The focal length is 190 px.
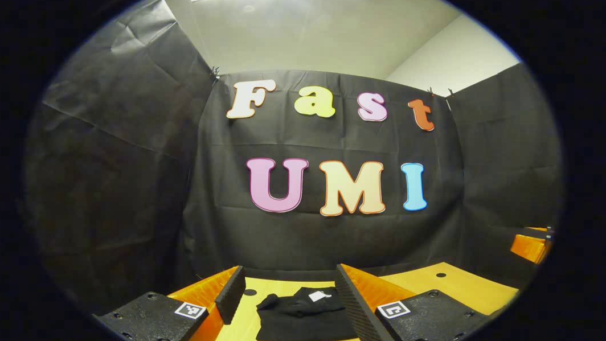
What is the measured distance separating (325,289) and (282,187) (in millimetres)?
545

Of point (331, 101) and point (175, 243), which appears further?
point (331, 101)

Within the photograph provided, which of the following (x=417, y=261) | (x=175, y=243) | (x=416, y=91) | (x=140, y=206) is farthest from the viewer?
(x=416, y=91)

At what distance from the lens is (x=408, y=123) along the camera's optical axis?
2.884 ft

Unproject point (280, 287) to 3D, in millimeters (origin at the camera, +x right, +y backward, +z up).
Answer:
(-79, -553, -506)

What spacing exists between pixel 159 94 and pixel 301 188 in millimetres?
808

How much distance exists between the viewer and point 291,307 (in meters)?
0.40

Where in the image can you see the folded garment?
(303, 321)

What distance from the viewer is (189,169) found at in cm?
83.7

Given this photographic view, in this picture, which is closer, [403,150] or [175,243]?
[175,243]

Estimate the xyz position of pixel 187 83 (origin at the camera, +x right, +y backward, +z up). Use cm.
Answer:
(-59.0, -70.3, 53.3)

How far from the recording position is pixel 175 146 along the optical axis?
27.33 inches

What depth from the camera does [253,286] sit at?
1.775 ft

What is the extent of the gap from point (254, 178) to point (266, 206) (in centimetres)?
16.7

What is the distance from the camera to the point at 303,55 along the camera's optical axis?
1837mm

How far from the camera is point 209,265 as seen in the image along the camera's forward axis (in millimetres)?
760

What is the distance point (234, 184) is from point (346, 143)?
0.60m

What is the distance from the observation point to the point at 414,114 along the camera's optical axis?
88.8cm
